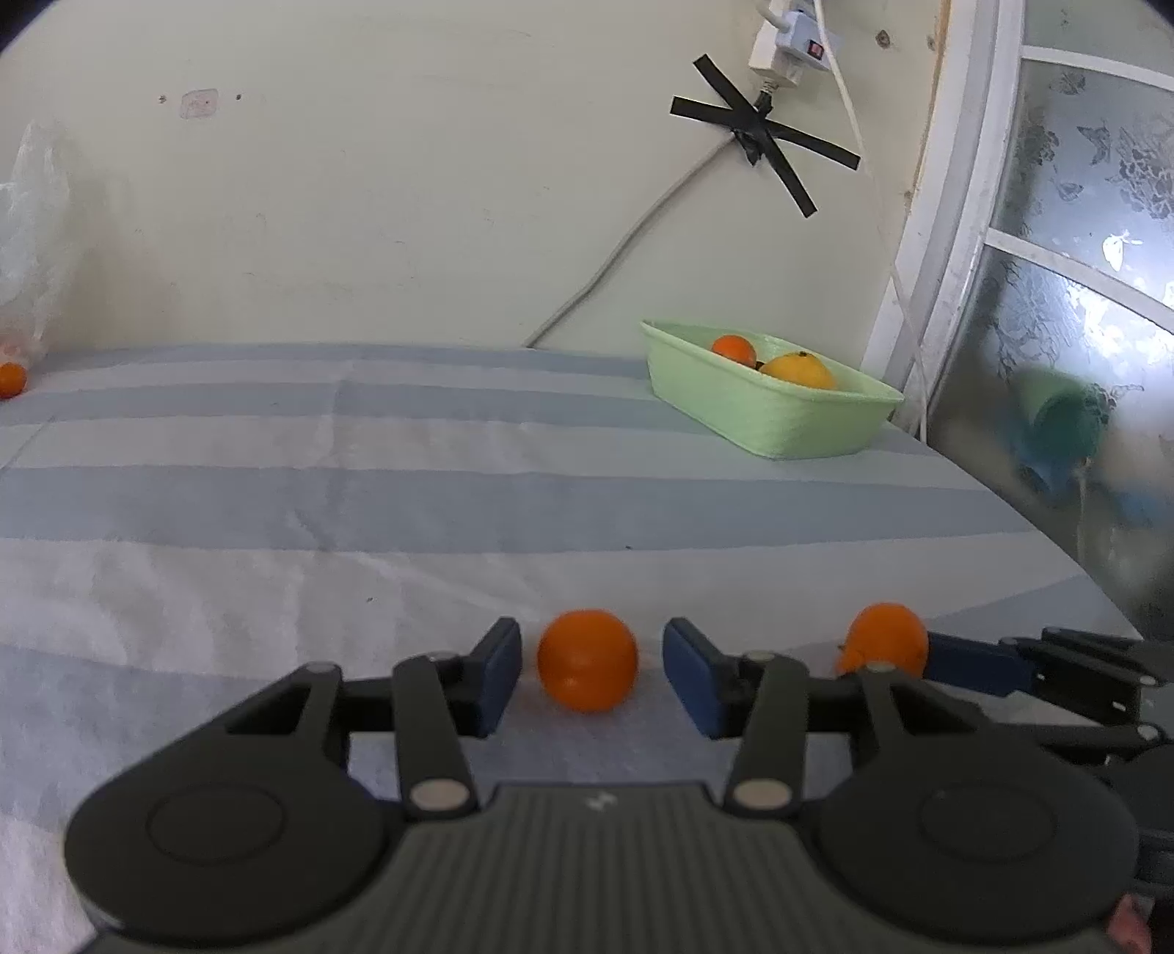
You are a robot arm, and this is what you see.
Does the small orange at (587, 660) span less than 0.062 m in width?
yes
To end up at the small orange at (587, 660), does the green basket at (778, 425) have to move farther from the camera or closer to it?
closer
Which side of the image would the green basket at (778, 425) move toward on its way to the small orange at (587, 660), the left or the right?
left
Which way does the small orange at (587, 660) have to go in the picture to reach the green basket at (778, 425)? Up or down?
up
